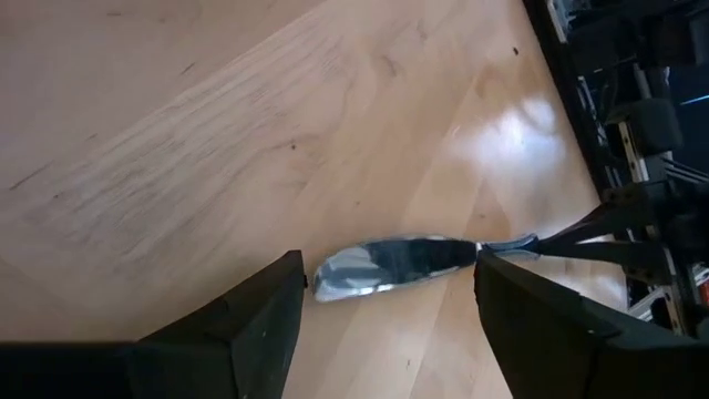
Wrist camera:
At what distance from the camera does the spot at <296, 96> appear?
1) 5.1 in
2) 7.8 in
1
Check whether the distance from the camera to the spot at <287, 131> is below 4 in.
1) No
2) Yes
1
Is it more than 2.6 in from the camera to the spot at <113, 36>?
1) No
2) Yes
2
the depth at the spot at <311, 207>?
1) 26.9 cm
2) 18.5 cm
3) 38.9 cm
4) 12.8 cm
4
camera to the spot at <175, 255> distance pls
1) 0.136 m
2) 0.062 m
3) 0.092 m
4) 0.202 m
3
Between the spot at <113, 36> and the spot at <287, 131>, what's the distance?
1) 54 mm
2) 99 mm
1
